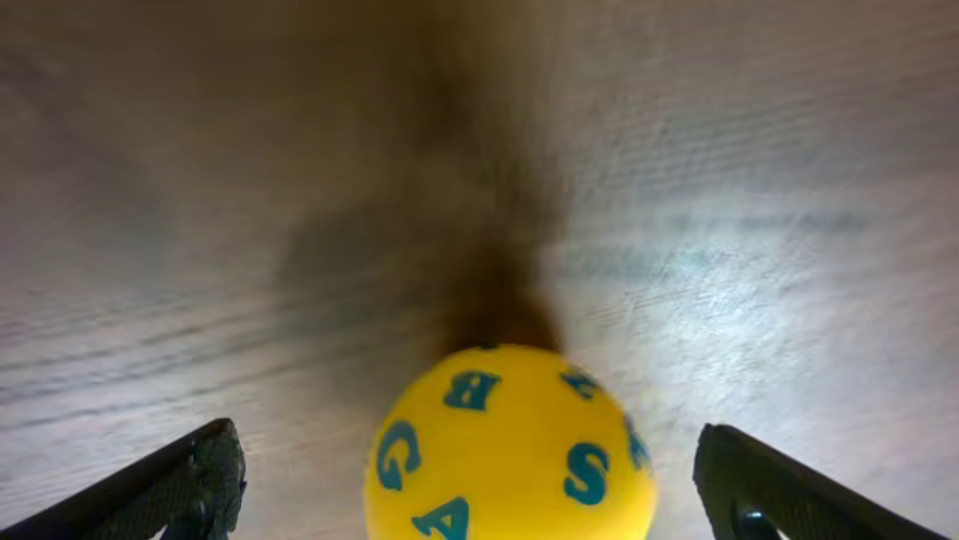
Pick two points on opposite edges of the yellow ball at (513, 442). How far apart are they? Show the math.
Actual span ≈ 5.6 cm
Opposite edges: (375, 442), (640, 442)
Apparent span = 640 - 375 = 265 px
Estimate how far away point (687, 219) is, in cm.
12.2
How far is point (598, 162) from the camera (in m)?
0.115
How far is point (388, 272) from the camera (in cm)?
12.7
